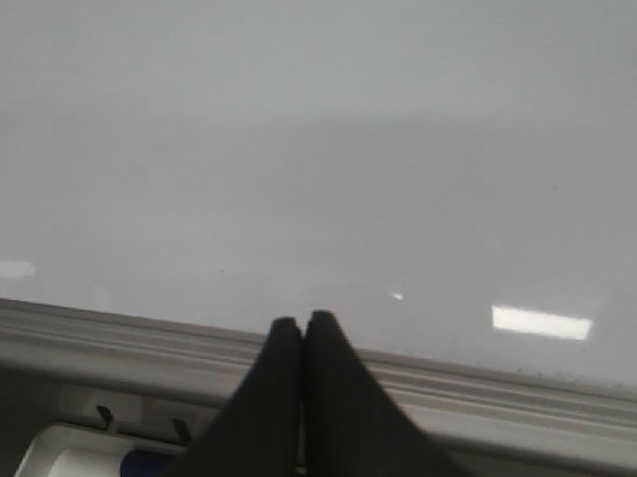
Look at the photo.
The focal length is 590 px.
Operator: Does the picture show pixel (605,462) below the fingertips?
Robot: yes
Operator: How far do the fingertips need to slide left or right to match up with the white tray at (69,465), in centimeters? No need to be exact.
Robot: left 11 centimeters
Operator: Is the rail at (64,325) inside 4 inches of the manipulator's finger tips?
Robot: no
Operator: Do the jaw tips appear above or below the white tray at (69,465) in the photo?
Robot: above
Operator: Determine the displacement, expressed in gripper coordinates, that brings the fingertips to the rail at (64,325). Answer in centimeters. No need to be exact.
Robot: left 11 centimeters, down 7 centimeters and forward 13 centimeters
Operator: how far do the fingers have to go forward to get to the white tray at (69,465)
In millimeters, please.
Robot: about 125 millimeters
